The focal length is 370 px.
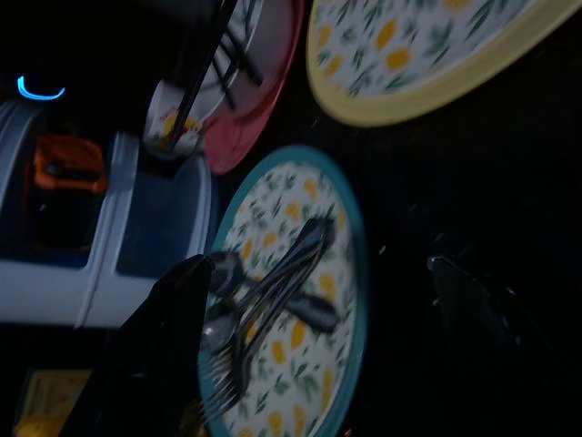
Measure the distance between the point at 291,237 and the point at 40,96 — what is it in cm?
51.8

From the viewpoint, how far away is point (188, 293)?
0.278ft

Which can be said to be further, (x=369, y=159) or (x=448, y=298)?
(x=369, y=159)

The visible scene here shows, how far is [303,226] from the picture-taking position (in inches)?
8.54

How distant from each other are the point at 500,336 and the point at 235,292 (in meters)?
0.205

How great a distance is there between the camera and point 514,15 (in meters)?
0.122

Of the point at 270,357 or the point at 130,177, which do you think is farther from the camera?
the point at 130,177

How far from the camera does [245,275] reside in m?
0.268

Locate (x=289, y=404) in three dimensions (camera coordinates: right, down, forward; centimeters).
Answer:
(-0.3, 10.0, 19.4)

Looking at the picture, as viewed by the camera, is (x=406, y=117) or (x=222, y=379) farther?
(x=222, y=379)

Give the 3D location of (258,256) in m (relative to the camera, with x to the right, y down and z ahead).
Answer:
(-0.026, 0.029, 0.263)

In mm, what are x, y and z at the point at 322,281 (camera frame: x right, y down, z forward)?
(14, 35, 194)

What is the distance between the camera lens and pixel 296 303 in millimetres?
208

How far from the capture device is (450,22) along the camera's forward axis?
0.149 m

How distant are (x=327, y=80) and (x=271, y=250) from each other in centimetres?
11.4

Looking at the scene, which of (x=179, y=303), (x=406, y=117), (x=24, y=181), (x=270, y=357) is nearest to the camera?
(x=179, y=303)

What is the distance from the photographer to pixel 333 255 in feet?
0.626

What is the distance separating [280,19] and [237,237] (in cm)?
16.3

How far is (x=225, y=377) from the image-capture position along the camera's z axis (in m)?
0.245

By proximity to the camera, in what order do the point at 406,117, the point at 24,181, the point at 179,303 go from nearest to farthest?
the point at 179,303 → the point at 406,117 → the point at 24,181

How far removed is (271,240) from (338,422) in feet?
0.413

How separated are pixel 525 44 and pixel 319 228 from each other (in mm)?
119

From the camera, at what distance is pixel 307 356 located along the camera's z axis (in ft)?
0.631
